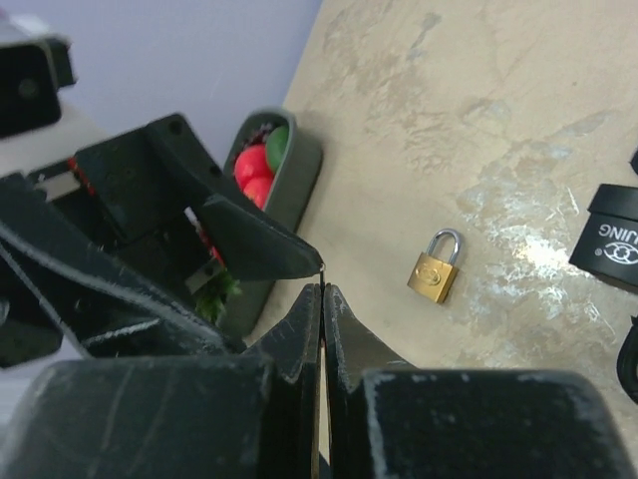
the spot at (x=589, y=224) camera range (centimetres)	21.4
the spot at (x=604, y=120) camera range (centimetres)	24.6
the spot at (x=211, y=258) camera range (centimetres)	24.0
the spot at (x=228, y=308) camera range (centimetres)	50.6
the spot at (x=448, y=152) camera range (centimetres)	35.1
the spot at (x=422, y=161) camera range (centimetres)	37.5
